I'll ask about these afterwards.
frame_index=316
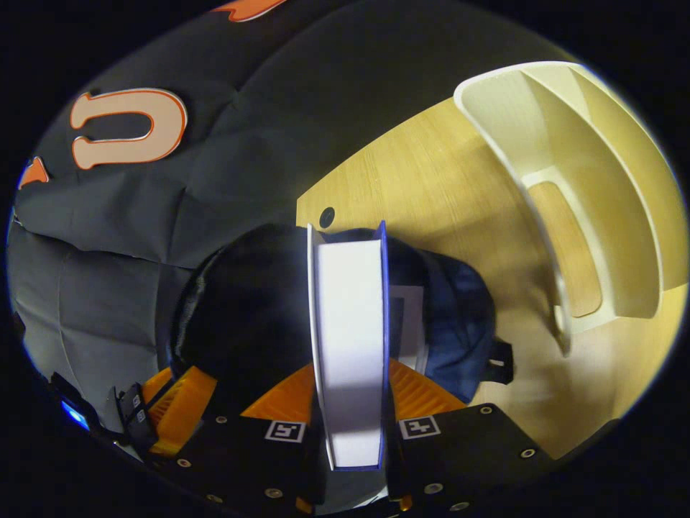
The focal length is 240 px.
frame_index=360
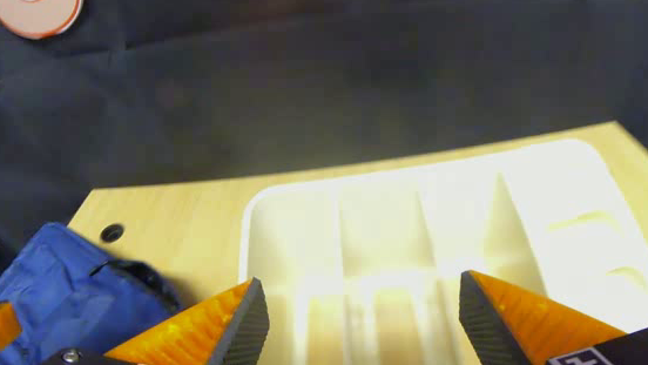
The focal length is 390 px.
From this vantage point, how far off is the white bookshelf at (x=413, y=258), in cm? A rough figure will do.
45
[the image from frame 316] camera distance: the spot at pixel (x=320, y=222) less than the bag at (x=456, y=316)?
No.
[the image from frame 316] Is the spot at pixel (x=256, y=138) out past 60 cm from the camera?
No.
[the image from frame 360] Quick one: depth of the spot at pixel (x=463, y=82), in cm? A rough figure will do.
48
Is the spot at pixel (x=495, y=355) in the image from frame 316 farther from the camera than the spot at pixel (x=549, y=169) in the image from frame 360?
No.
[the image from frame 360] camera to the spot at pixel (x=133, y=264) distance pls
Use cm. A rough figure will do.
43
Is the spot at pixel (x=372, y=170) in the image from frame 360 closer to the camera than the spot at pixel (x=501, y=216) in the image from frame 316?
No.
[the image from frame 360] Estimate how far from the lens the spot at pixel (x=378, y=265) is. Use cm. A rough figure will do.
46
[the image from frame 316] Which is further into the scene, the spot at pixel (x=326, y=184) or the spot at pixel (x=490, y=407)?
spot at pixel (x=326, y=184)
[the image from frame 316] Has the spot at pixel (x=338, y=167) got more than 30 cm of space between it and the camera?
Yes.
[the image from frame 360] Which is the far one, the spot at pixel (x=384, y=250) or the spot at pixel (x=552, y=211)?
spot at pixel (x=384, y=250)
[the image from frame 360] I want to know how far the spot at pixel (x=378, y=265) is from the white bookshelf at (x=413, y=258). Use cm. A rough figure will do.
4
